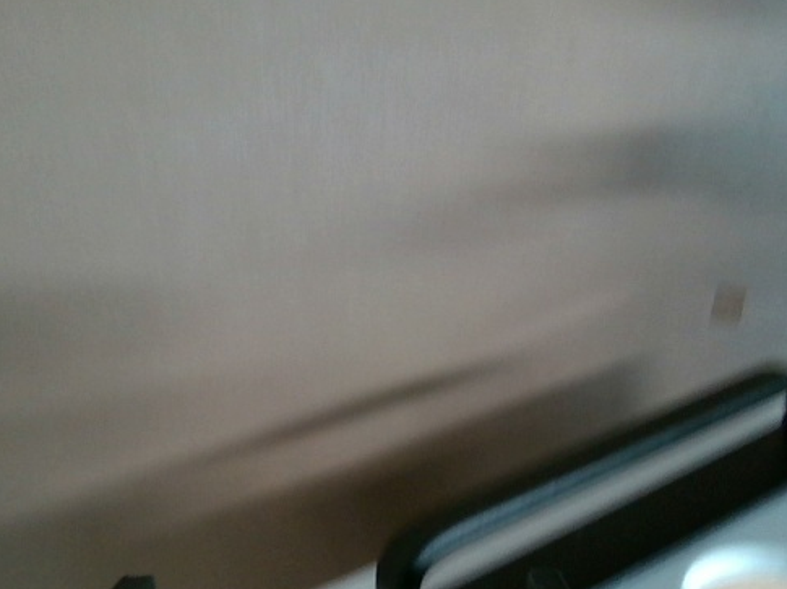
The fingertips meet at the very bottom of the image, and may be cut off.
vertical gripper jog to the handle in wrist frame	up: 1.3 cm
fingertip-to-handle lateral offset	right: 2.5 cm
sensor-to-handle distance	16.5 cm
